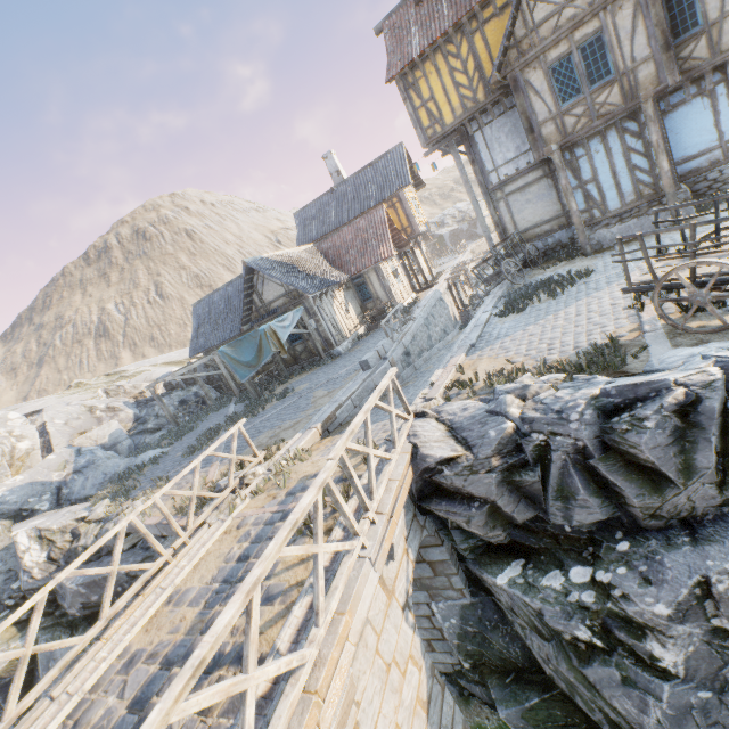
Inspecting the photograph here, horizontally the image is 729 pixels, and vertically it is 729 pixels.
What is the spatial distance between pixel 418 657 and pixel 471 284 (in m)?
35.0

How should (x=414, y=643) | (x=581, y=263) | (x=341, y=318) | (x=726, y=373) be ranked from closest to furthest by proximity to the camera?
(x=726, y=373) < (x=414, y=643) < (x=581, y=263) < (x=341, y=318)

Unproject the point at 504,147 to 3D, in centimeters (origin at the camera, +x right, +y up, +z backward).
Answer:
(600, 933, -1566)

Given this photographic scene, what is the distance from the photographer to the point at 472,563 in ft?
23.2

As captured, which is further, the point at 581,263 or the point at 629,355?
the point at 581,263

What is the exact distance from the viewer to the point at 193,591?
559cm

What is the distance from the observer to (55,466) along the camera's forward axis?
1711 cm

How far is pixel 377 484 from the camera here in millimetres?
5406

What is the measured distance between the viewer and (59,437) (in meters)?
20.2

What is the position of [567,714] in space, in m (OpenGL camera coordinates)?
(3.52, -6.06, -6.31)

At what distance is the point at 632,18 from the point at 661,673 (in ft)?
52.1

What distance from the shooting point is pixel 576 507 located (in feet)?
18.1

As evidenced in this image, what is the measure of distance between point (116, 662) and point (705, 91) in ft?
66.8

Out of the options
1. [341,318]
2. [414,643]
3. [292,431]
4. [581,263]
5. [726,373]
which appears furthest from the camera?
[341,318]

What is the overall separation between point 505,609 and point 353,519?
4394 mm

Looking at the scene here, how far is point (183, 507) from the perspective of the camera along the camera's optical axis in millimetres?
8859

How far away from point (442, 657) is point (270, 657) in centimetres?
645

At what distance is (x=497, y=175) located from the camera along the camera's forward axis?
16.2 meters

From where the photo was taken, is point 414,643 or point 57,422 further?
point 57,422

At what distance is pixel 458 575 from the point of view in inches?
282

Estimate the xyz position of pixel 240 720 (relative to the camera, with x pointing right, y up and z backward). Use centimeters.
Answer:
(-92, -265, -271)

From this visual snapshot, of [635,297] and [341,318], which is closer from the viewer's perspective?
[635,297]

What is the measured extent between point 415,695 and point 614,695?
9.69 feet
